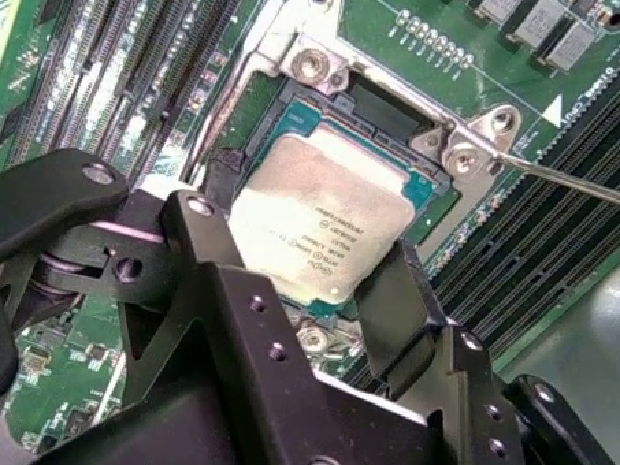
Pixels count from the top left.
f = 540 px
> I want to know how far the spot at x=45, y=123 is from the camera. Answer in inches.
5.1
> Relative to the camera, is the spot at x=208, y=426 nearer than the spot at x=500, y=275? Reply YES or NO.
YES
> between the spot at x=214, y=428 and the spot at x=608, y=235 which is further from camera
spot at x=608, y=235
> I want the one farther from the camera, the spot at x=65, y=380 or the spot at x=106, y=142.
spot at x=65, y=380
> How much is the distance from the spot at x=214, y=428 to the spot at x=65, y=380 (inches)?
5.3
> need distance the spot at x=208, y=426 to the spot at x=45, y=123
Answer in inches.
3.8
